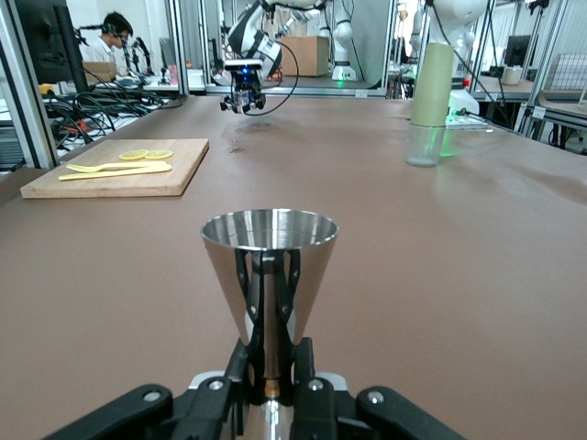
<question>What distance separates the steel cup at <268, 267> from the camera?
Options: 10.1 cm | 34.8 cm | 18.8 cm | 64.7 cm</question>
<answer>10.1 cm</answer>
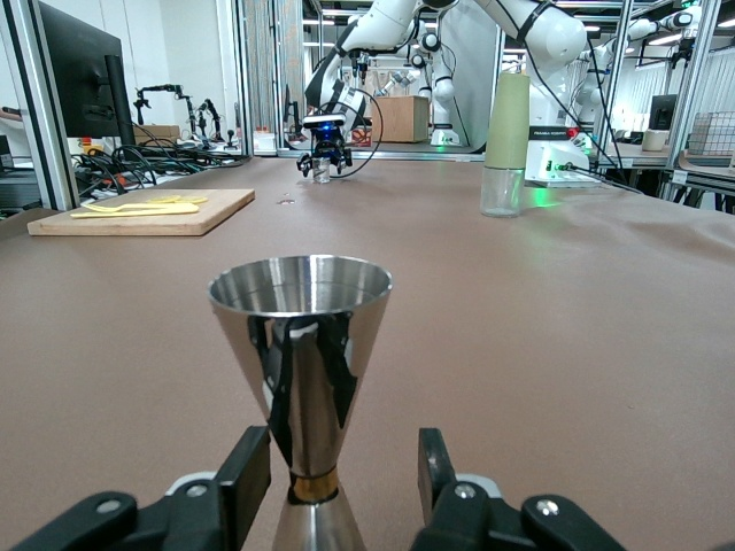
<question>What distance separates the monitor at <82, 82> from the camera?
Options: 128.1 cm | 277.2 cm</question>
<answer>128.1 cm</answer>
